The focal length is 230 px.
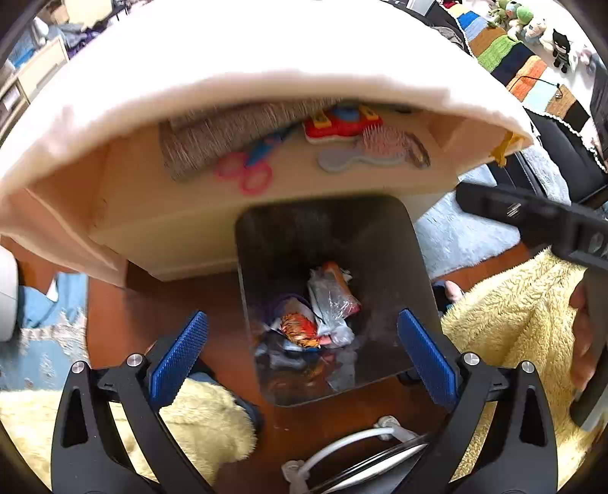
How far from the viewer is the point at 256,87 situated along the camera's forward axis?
95mm

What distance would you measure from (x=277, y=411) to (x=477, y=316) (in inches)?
14.88

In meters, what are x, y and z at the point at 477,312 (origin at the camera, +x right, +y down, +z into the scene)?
(0.261, 0.102, 0.273)

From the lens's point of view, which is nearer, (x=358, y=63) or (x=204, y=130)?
(x=358, y=63)

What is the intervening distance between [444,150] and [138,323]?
0.650 m

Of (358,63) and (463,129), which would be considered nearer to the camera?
(358,63)

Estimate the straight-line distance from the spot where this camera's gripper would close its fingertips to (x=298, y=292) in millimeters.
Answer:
278

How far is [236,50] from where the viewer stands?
83 mm

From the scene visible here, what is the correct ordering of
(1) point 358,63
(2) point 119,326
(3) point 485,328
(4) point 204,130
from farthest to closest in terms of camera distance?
1. (2) point 119,326
2. (3) point 485,328
3. (4) point 204,130
4. (1) point 358,63

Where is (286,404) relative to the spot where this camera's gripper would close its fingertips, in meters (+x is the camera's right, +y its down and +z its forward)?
(-0.016, 0.104, 0.038)

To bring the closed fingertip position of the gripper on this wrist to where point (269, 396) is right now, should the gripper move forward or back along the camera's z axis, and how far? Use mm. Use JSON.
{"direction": "forward", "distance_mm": 40}

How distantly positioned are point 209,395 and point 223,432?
0.056 meters

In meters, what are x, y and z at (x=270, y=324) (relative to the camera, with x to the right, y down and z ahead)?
(-0.059, 0.137, 0.384)

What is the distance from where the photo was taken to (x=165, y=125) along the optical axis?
198 millimetres

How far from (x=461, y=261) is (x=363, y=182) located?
0.438 m

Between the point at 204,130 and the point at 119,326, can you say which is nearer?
the point at 204,130

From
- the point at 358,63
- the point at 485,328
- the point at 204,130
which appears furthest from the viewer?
the point at 485,328

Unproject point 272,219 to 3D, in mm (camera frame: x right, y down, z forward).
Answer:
(-35, -28, 257)

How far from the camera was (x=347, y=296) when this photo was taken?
15.61 inches

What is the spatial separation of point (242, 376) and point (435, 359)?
39.6 centimetres

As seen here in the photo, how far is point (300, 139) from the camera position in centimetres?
26.3

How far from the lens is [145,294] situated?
15.46 inches

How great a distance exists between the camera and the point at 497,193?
0.270 ft

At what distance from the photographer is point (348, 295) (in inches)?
15.62

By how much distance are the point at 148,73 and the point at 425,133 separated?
1.244 feet

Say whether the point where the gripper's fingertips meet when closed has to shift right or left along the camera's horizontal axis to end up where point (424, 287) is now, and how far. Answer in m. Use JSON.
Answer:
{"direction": "right", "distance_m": 0.132}

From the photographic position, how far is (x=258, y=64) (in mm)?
88
